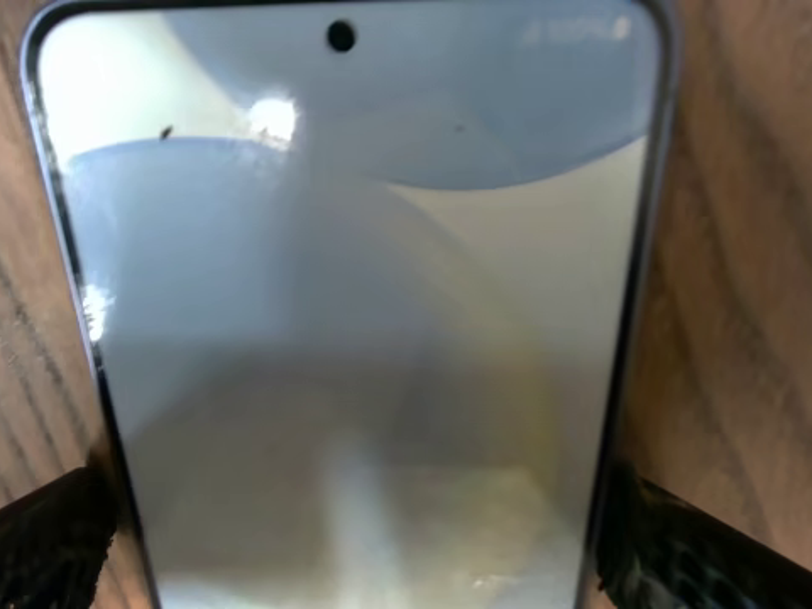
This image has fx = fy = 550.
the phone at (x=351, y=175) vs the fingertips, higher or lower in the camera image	Higher.
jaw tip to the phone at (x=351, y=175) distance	5.6 centimeters.
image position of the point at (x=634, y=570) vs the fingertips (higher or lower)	Lower.
